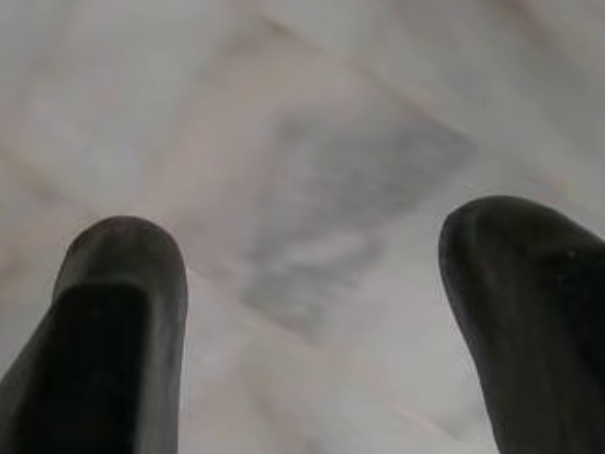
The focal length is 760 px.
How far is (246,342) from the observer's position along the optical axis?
663mm

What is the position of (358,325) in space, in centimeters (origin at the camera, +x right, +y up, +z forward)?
(4.9, -8.8, 67.5)

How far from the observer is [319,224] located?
2.288ft

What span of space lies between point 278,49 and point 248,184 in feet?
0.506

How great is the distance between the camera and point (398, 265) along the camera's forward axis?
0.694m

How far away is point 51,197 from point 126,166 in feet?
0.250

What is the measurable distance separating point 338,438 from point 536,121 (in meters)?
0.385

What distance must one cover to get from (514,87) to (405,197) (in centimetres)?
19.3

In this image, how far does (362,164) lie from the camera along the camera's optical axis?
722 mm

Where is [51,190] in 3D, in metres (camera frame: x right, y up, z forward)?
(-0.236, 0.034, 0.697)

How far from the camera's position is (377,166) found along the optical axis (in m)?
0.724

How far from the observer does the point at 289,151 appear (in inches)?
28.26

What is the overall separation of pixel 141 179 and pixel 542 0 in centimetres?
48.5

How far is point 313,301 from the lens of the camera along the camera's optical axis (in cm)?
67.8

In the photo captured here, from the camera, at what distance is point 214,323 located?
2.180 ft

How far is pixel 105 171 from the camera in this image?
702 millimetres

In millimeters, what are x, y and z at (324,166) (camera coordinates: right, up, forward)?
(20, 56, 716)
